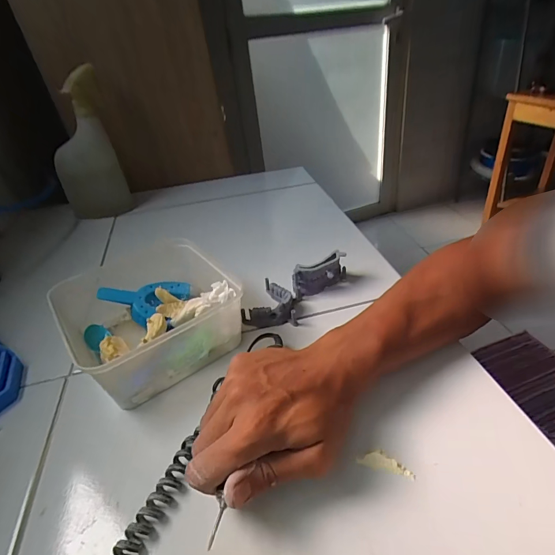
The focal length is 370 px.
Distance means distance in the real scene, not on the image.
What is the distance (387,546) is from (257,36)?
166.0 cm

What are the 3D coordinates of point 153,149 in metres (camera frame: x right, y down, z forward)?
(-0.252, -0.264, 0.791)

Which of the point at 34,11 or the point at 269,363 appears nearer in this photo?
the point at 269,363

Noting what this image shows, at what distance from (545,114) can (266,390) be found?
1.66m

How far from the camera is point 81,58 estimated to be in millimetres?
659

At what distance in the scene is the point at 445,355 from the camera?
1.140ft

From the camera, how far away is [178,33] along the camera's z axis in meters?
0.63

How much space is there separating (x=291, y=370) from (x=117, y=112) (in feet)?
2.17

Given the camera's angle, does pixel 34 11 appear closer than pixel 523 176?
Yes

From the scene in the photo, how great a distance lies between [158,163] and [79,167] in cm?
17.1

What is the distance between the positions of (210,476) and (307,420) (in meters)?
0.07

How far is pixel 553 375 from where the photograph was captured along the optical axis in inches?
45.05

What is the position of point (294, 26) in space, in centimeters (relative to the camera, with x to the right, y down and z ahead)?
(6.8, -94.1, 140.4)

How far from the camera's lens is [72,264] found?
72.2 centimetres

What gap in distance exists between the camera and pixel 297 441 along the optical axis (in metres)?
0.25

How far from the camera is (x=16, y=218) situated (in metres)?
0.70

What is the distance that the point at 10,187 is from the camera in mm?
693

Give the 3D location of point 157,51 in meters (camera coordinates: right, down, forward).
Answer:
(-0.205, -0.391, 0.664)

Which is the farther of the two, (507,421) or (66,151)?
(66,151)

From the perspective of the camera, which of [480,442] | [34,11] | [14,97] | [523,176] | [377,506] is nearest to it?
[377,506]

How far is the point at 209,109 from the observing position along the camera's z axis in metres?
0.75

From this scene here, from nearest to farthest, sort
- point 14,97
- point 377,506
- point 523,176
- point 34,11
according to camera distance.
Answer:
point 377,506, point 34,11, point 14,97, point 523,176

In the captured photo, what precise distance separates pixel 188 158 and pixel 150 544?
2.365 feet
